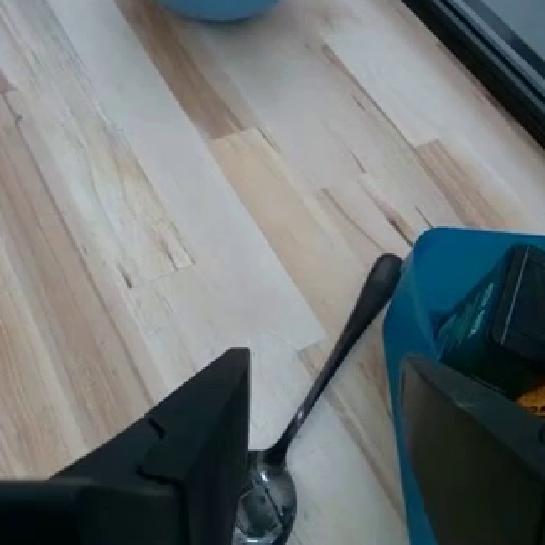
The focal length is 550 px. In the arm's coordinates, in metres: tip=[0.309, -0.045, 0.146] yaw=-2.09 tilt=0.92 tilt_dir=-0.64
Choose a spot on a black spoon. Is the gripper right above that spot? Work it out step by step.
Black spoon: at (267, 502)
Where the gripper would land: (251, 500)
Offset right in the picture ≈ 0.007 m
Offset up in the picture ≈ 0.000 m
Picture right, in the arm's axes = (cos(yaw), sin(yaw)) = (cos(-2.09), sin(-2.09)) = (-0.496, -0.868)
Picture up, in the arm's axes = (-sin(yaw), cos(yaw)) = (0.868, -0.496)
Move = offset right · picture right + offset up · picture up = 0.007 · (-0.496, -0.868) + 0.000 · (0.868, -0.496) = (-0.003, -0.006) m
New position = tip + move = (0.309, -0.045) + (-0.003, -0.006) = (0.306, -0.051) m
Length of the move = √((-0.003)² + (-0.006)²) = 0.007 m
Lined up (within 0.02 m)? 0.007 < 0.02, so yes
